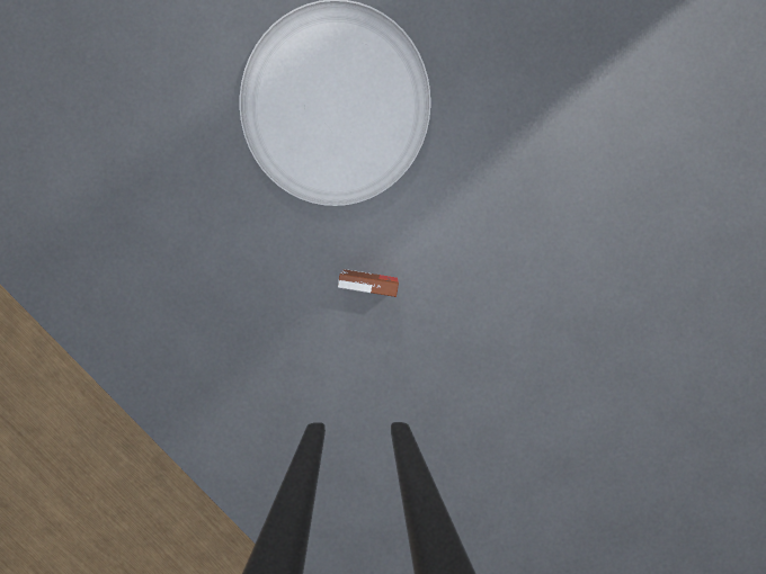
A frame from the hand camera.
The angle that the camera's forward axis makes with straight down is 9 degrees.
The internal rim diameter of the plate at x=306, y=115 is 6.8 in.
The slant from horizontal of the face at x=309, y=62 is 0 degrees.
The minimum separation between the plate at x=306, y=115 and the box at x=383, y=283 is 2.4 in.
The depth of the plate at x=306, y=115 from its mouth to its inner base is 0.4 in.
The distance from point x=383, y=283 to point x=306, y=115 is 6.8 in.
